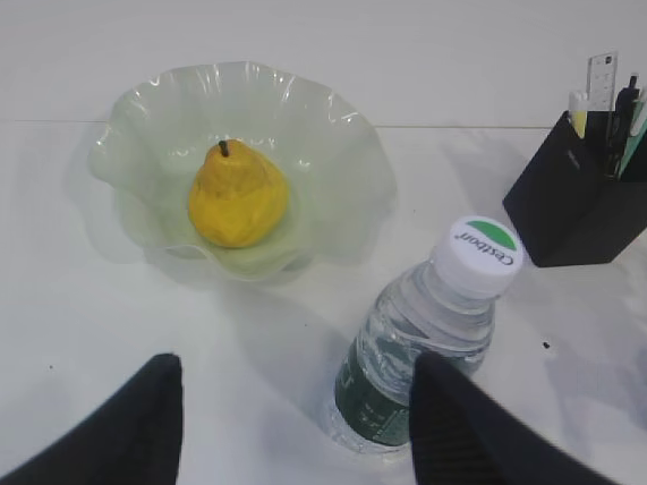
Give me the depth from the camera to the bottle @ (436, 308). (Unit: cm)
Roughly 24.0 centimeters from the viewpoint.
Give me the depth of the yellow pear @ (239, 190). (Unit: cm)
Roughly 37.0 centimeters from the viewpoint.
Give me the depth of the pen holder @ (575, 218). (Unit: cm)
Roughly 41.2 centimeters from the viewpoint.
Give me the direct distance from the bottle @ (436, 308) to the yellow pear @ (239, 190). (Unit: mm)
They're about 174 millimeters apart.
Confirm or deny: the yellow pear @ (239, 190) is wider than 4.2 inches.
No.
